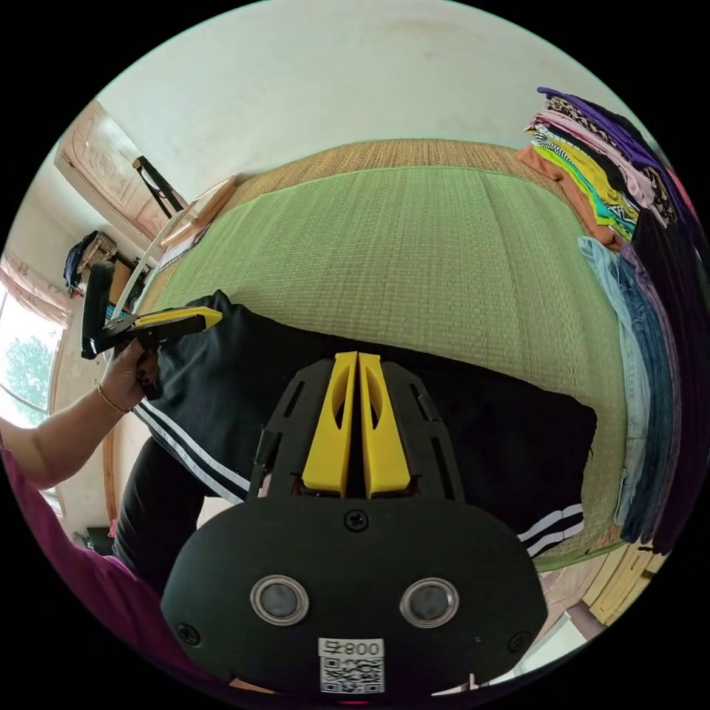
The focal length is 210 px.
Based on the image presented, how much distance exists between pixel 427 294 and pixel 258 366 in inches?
10.74

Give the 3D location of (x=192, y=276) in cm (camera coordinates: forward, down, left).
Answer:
(54.0, -28.8, 56.7)

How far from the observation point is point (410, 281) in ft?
1.007

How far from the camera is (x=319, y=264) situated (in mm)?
372

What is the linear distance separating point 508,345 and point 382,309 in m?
0.187

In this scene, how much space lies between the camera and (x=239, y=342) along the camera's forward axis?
1.024ft

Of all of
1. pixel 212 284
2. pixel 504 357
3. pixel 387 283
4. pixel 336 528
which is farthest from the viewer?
pixel 212 284

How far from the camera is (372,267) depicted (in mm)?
336

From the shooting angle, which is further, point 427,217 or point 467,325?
point 427,217

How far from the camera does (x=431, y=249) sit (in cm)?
31.8

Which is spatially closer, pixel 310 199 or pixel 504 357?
pixel 504 357

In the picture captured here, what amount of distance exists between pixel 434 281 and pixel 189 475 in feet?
2.165

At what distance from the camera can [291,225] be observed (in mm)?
450

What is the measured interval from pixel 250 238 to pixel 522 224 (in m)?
0.685

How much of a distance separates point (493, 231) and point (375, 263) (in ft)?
0.794

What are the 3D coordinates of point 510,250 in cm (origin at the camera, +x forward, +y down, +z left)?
(27.8, -19.7, -26.8)

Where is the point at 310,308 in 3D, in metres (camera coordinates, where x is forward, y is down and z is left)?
(0.340, -0.090, 0.083)

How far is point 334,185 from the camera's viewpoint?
474 millimetres

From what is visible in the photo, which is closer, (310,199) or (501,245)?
(501,245)

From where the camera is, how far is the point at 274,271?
405 millimetres

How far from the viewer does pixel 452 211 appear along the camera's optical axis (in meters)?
0.337

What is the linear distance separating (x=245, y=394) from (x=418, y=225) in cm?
42.8

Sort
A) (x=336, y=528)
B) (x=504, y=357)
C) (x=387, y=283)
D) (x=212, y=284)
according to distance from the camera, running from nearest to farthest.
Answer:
(x=336, y=528)
(x=504, y=357)
(x=387, y=283)
(x=212, y=284)
